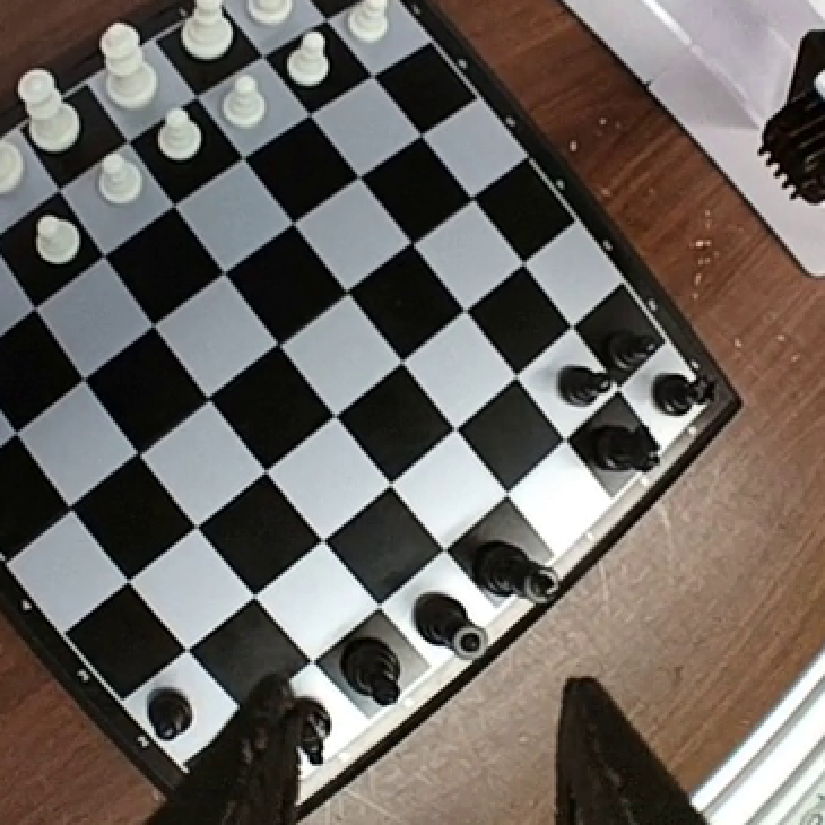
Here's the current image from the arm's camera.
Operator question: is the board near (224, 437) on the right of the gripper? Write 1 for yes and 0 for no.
0

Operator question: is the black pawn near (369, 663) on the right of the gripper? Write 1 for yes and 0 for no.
0

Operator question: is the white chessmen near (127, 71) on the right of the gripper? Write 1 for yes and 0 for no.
0

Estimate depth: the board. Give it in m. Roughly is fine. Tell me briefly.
The board lies at roughly 0.26 m from the camera.

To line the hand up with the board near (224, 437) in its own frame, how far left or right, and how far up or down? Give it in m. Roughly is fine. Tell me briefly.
Move the gripper 0.07 m left and 0.06 m down.

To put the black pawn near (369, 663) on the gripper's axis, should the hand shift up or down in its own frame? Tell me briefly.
Go down.

